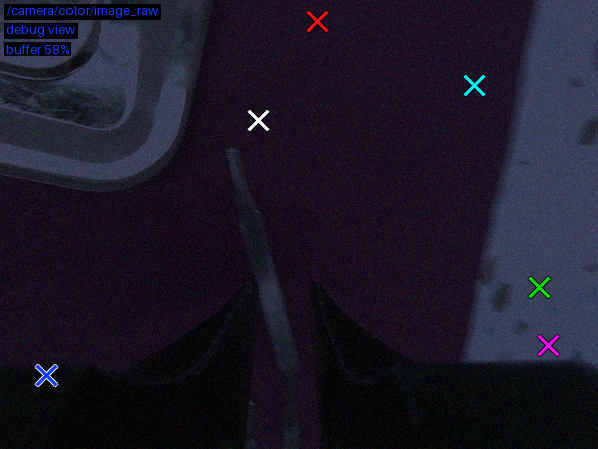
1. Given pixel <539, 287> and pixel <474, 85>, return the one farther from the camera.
Pixel <539, 287>.
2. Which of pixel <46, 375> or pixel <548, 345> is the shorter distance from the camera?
Pixel <46, 375>.
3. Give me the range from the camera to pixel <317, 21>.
Around 16.0 cm.
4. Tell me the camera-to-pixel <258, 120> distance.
Around 16.5 cm.
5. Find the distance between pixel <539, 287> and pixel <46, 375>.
Around 28.2 cm.
